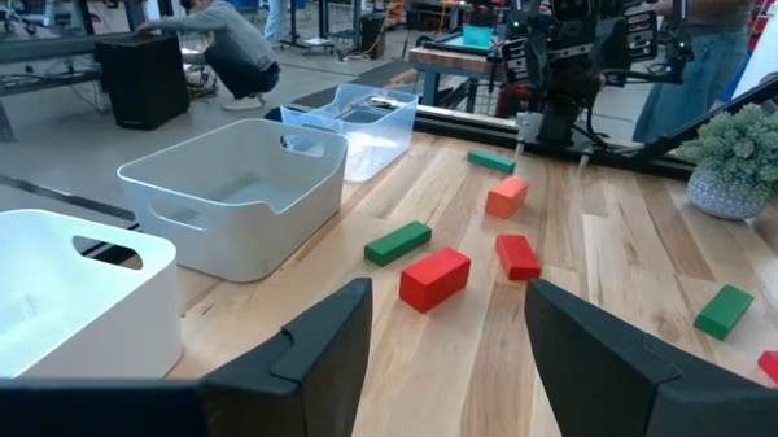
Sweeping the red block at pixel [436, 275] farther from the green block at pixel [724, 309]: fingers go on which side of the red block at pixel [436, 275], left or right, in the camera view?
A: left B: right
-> B
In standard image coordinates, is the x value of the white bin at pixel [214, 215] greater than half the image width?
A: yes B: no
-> B
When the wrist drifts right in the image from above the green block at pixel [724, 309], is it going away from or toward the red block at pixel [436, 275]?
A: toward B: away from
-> B
